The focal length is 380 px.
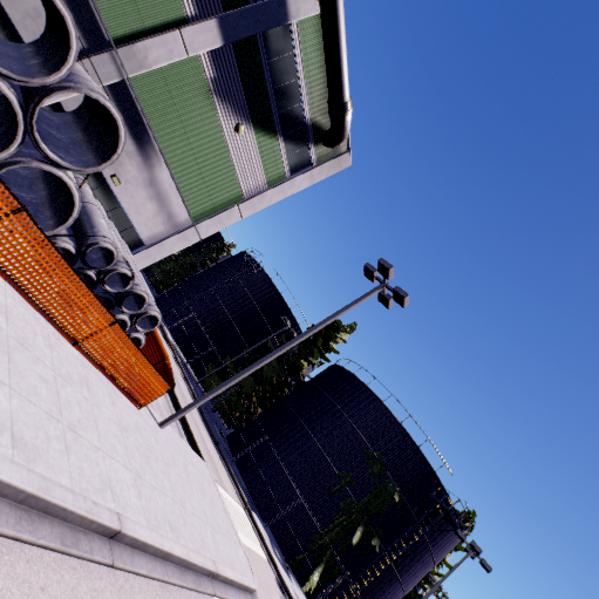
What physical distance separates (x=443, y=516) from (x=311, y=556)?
10.2 metres

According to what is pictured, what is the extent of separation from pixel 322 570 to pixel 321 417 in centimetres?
987

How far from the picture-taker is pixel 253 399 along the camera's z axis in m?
35.4

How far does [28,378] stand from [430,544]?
104 feet

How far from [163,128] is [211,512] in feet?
49.2

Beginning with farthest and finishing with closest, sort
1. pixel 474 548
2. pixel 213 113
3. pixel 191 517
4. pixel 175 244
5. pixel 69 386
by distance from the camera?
pixel 474 548 > pixel 175 244 > pixel 213 113 > pixel 191 517 > pixel 69 386

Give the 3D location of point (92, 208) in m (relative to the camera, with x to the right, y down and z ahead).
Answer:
(-7.07, -3.14, 12.67)

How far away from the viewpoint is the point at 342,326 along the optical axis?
39.7 metres

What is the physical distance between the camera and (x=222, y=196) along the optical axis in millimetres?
19065

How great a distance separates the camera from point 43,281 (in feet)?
25.1

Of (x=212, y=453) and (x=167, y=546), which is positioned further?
(x=212, y=453)

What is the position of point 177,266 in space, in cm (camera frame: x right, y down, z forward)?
(-1651, -457, 5067)

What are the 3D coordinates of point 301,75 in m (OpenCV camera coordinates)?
(0.10, -10.79, 17.47)

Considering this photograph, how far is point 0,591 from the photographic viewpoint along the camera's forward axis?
13.1ft

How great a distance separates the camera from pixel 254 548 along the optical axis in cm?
1909

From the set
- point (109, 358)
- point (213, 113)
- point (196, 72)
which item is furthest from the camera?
point (213, 113)

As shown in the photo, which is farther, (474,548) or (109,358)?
(474,548)

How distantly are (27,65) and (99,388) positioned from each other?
8.00 meters

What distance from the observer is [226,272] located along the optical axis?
4445cm

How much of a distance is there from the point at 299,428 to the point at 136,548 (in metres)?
25.0

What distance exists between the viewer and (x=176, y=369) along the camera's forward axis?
92.2ft

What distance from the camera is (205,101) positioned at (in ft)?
52.2

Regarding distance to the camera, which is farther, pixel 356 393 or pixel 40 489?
pixel 356 393
